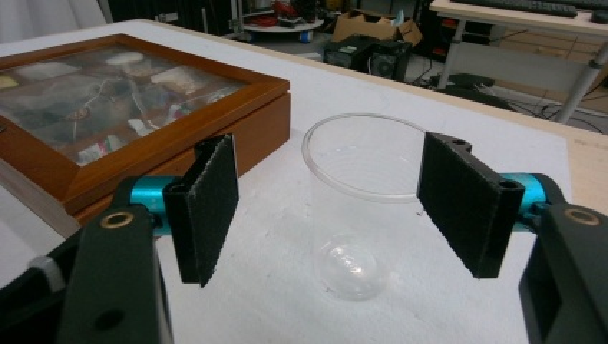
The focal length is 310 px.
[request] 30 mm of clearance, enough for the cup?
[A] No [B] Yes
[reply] [A]
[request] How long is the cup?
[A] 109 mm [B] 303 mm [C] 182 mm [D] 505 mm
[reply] [A]
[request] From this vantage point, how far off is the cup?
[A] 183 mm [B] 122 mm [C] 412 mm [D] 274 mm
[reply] [A]
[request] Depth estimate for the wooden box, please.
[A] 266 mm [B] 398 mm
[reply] [A]
